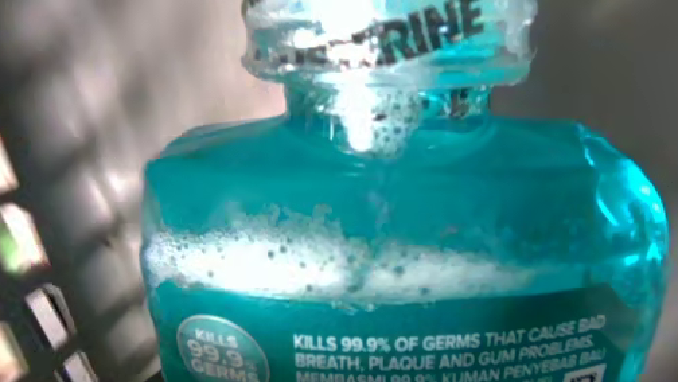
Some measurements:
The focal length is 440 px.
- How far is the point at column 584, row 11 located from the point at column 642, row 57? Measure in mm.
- 22 millimeters
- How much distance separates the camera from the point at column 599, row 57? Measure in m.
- 0.122 meters
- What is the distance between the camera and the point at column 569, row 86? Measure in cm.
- 12.7 centimeters
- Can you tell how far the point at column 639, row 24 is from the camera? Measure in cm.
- 11.7 centimeters
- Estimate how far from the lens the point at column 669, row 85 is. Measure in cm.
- 12.0 centimeters
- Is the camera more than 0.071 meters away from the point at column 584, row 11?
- yep
